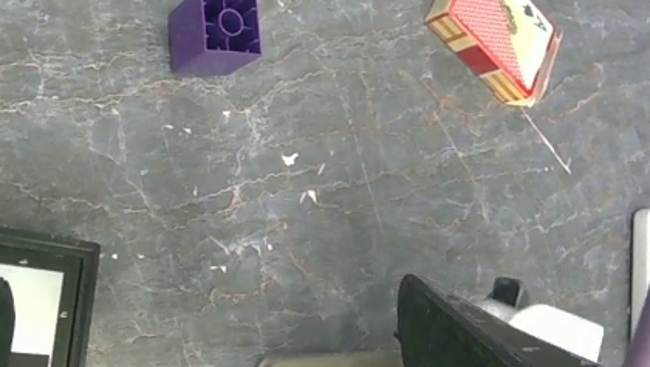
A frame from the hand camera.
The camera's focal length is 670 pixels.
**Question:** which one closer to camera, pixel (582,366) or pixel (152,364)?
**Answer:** pixel (582,366)

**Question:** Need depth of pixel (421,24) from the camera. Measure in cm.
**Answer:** 46.4 centimetres

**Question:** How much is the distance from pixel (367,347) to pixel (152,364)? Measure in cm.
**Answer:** 13.7 centimetres

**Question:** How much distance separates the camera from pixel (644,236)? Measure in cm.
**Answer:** 57.2 centimetres

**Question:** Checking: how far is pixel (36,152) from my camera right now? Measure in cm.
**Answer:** 29.7 centimetres

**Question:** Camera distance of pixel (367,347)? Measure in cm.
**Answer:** 40.2 centimetres

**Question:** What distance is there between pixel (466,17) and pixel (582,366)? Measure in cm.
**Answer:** 38.6 centimetres

